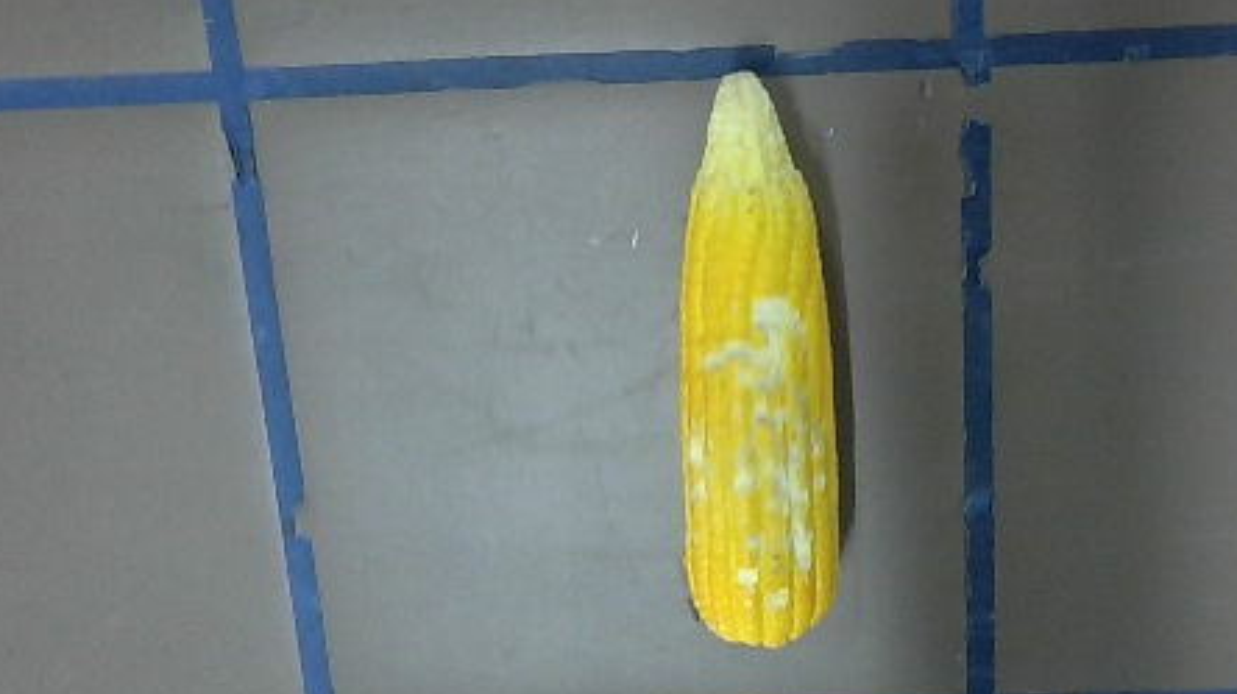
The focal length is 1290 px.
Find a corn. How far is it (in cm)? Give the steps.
Position in the image: (756, 344)
Opposite edges: (743, 73), (767, 644)
Size in pixels = √((767 − 743)² + (644 − 73)²) = 572 px
Real size ≈ 18.5 cm
Depth = focal length × real size / size in pixels = 1290 × 18.5 / 572 = 41.7 cm
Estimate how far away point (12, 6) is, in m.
0.410
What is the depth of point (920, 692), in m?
0.476
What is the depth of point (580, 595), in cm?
46.5
